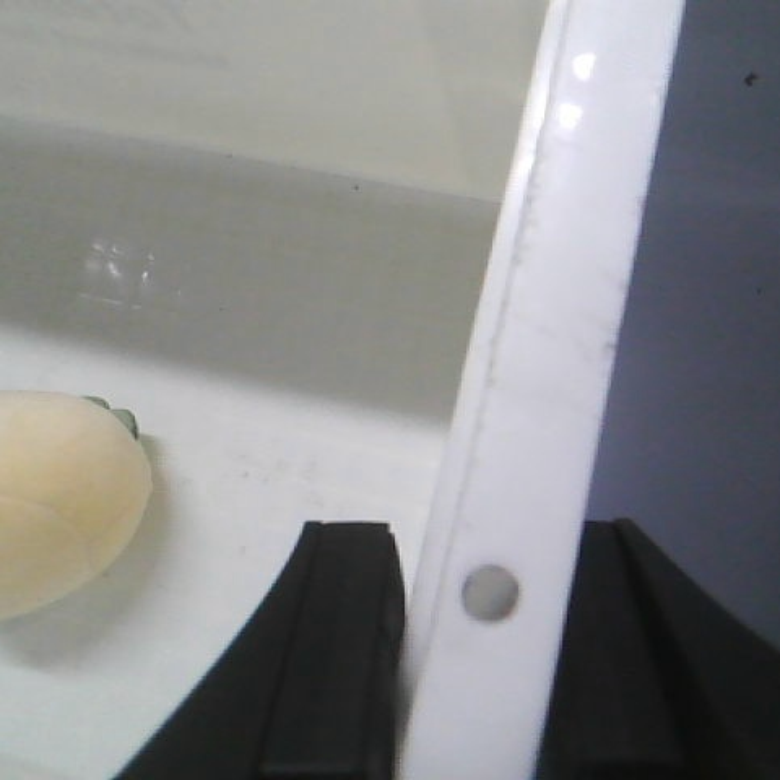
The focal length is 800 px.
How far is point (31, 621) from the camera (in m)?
0.301
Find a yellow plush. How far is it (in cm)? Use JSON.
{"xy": [49, 478], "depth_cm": 27.3}
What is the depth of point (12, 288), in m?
0.355
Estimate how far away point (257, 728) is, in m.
0.071
